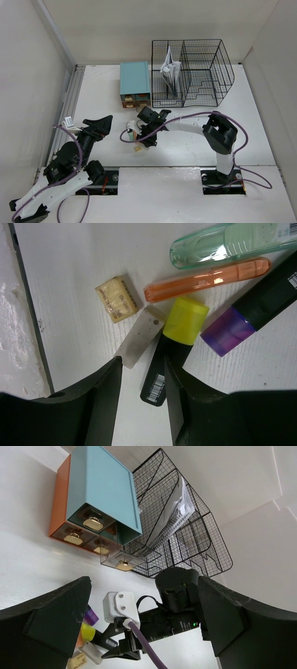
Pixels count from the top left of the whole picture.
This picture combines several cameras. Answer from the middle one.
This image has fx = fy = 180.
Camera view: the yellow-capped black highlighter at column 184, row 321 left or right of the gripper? right
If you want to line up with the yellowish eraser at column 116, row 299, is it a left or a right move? left
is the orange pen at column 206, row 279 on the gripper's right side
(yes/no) yes
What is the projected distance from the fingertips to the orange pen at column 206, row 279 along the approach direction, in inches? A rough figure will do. about 1 in
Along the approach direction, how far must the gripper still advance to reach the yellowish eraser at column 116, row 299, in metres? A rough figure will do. about 0.03 m
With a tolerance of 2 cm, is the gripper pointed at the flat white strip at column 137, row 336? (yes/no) yes
